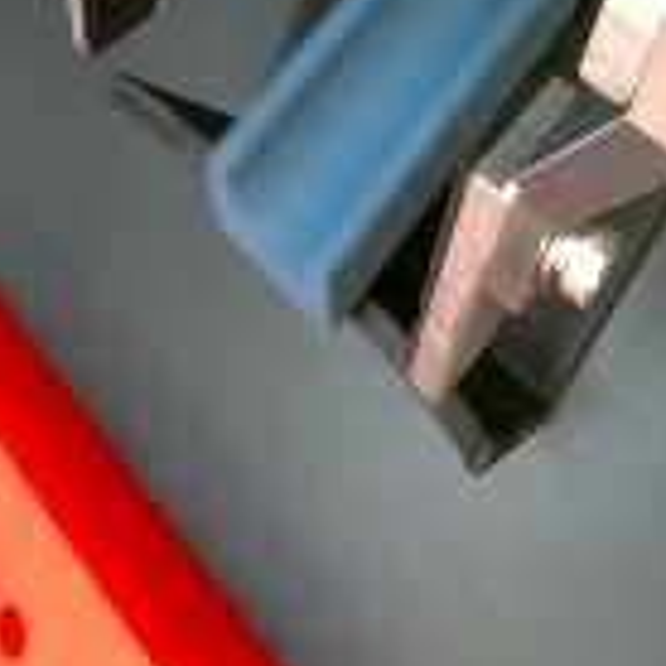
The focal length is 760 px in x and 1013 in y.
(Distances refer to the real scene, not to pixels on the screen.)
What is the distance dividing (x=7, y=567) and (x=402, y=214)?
0.167 m

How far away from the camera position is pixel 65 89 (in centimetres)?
30.0

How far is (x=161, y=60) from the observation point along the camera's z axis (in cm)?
28.1

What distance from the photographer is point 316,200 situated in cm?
18.2

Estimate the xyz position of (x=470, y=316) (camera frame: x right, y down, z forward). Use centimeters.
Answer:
(2.2, -0.2, 12.6)

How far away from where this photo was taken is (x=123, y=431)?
291mm

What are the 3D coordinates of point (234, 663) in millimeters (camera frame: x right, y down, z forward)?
(-33, 82, 250)

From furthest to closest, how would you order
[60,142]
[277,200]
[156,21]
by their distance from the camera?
[60,142]
[156,21]
[277,200]

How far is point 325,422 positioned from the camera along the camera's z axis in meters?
0.256

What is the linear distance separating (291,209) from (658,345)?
0.105 meters

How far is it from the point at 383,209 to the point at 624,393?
0.292 feet

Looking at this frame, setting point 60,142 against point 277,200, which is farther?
point 60,142

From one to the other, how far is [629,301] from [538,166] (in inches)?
4.94

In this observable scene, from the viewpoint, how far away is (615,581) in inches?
8.74

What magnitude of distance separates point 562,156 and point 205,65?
194mm

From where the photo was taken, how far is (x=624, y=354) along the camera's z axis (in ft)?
0.721

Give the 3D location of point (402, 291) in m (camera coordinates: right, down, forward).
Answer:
(0.019, -0.009, 0.214)

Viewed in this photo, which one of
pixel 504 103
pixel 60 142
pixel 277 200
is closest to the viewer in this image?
pixel 277 200

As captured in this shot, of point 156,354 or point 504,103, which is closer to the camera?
point 504,103

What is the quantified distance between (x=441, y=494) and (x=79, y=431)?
0.457 feet

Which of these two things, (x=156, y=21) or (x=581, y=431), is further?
(x=156, y=21)

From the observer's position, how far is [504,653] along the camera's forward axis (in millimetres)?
234

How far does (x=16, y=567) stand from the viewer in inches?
9.78
